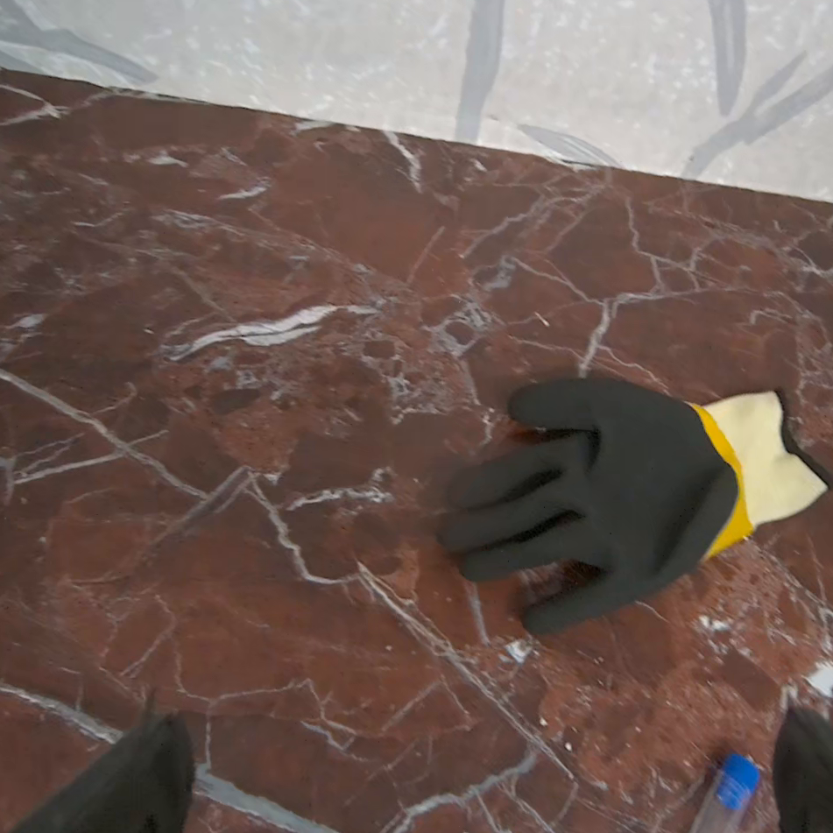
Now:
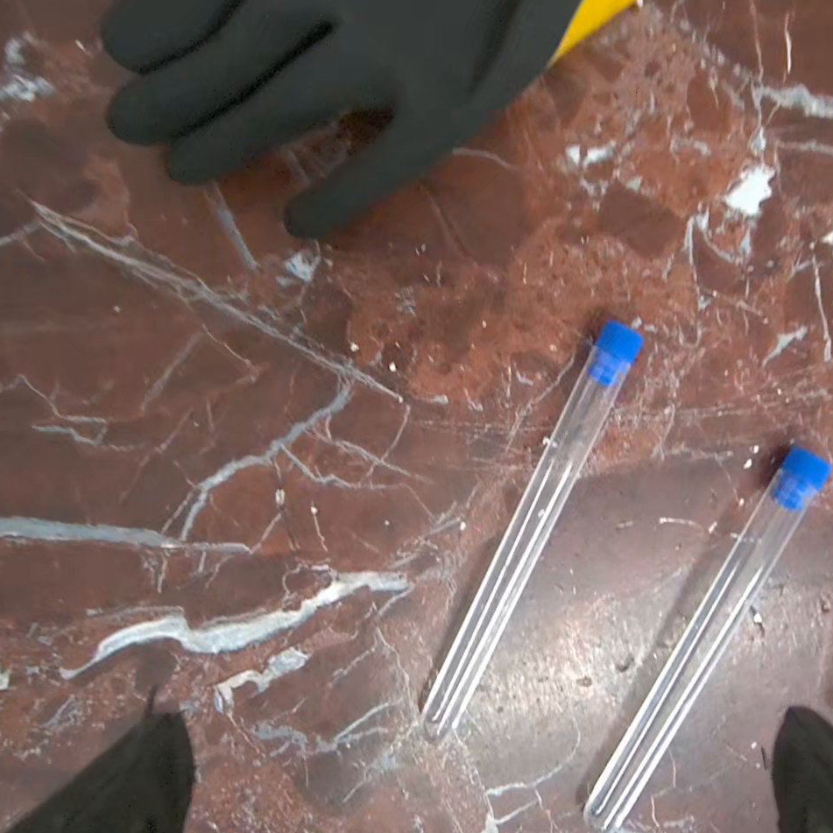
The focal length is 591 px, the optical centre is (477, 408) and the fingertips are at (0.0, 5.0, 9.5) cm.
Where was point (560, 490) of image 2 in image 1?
out of view
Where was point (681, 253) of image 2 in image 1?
[779, 712]
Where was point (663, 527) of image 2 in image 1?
out of view
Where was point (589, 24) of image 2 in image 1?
[720, 546]
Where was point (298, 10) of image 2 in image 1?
[562, 502]
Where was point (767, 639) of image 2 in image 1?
out of view
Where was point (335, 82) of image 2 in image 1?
[577, 547]
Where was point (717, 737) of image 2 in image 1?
out of view
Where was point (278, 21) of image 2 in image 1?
[550, 505]
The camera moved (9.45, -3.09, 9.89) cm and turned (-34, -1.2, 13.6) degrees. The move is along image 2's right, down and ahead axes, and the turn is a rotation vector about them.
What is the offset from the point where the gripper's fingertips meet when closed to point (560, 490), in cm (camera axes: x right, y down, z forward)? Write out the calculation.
Same point in image 1: out of view, so can't triangulate
Estimated depth ≈ 22.5 cm
Right of the camera ≈ 3.2 cm
Down from the camera ≈ 2.9 cm
Offset = (right, down, depth) − fingertips = (3.2, 2.9, 22.5) − (0.0, 5.0, 9.5) = (3.2, -2.1, 13.0) cm
Would closing now pinch that exact spot? no
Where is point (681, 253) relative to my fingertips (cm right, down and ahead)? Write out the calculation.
Same point in image 1: (779, 712)
Lens distortion: small
With the camera's turn undone = (779, 712) rotated by (34, 1.2, -13.6) degrees = (790, 268)
Disparity in x = 790 − 681 = 109 px
Pixels from centre = 790 − 477 = 313 px
Depth = (focal length × move right − pixels from centre × move ahead) / disparity = (591 × 9.45 − 313 × 9.89) / 109 = (5584.95 − 3095.57) / 109 = 2489.38 / 109 = 22.8 cm
Right of the camera ≈ 7.9 cm
Down from the camera ≈ -5.6 cm
Offset = (right, down, depth) − fingertips = (7.9, -5.6, 22.8) − (0.0, 5.0, 9.5) = (7.9, -10.6, 13.3) cm
Would closing now pinch that exact spot? no
